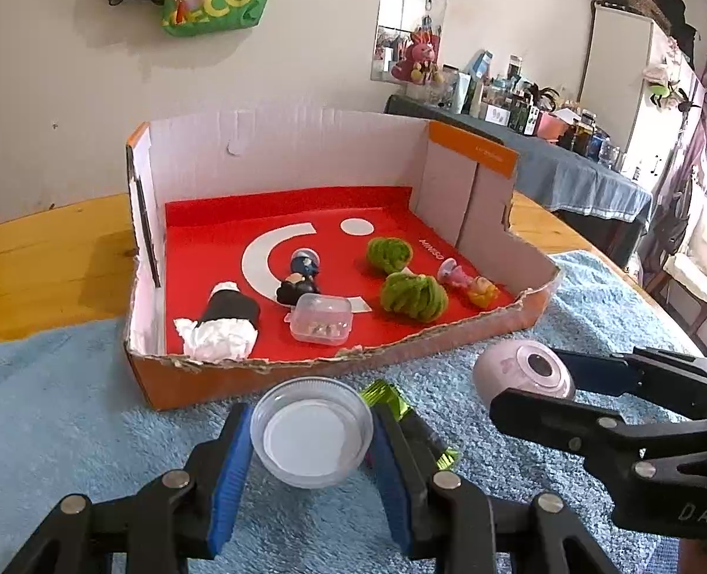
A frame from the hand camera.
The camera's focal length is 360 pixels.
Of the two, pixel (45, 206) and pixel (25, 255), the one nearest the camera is pixel (25, 255).
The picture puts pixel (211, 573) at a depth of 4.0 inches.
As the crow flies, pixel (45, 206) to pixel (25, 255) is 46.9 inches.
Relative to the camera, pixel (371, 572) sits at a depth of 4.4 inches.
